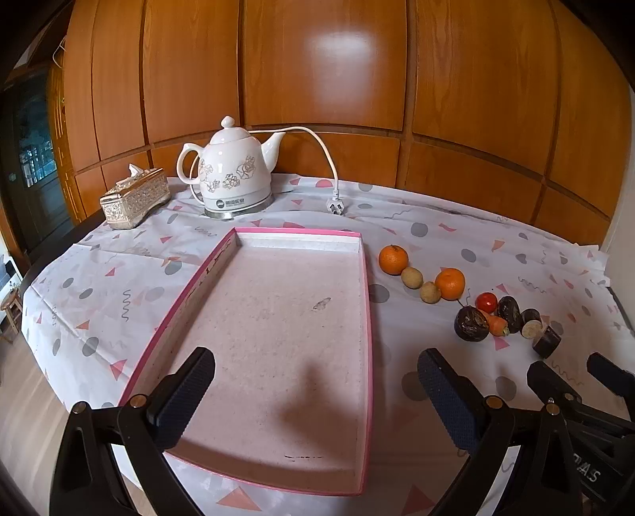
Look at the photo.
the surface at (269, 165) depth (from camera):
440 mm
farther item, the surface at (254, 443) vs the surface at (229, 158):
the surface at (229, 158)
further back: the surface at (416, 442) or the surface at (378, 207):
the surface at (378, 207)
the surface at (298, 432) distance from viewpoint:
154 mm
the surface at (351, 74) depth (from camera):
369 mm
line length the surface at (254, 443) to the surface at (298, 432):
35 mm
